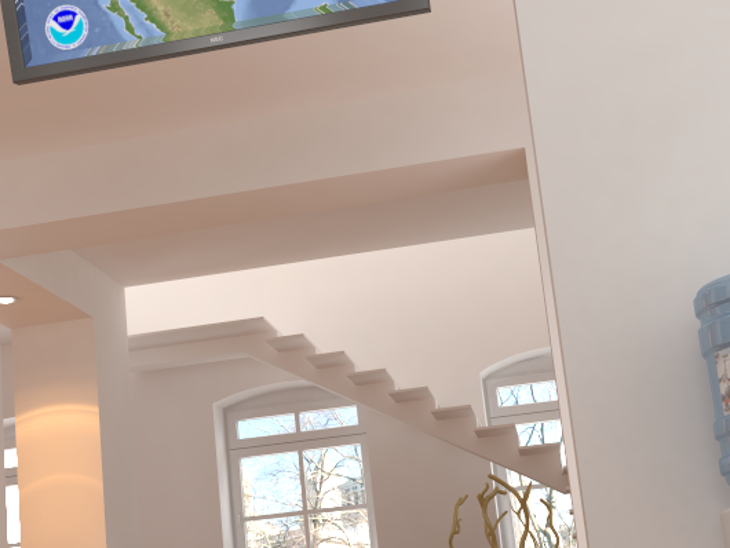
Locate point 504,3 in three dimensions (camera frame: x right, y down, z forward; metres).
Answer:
(0.64, -1.23, 5.71)

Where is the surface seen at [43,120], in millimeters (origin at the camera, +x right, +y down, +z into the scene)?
(-1674, -796, 6393)

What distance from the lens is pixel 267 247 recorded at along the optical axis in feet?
29.1

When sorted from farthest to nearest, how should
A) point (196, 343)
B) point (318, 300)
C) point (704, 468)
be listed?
1. point (318, 300)
2. point (196, 343)
3. point (704, 468)

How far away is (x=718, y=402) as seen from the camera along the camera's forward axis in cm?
320

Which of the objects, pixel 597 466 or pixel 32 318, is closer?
pixel 597 466

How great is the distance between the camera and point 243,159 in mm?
6607

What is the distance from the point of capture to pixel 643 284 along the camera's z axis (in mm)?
3613

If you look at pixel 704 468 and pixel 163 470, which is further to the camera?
pixel 163 470

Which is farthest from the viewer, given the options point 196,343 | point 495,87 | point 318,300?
point 318,300

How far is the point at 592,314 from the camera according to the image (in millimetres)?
3616

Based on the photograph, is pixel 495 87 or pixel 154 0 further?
pixel 495 87

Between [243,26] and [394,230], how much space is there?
4.90 meters

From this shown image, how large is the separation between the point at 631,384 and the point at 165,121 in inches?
146

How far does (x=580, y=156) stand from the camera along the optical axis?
3.75m

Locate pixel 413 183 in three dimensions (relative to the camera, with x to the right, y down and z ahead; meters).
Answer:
(0.27, -0.49, 6.72)

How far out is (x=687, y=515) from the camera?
343 centimetres

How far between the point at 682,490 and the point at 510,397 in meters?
8.70

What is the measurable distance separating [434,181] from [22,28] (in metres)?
3.06

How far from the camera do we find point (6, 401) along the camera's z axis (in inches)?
422

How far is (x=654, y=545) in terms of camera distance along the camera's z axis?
135 inches

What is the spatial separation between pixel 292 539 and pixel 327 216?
4.84m

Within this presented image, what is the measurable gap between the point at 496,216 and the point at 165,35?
16.4 ft
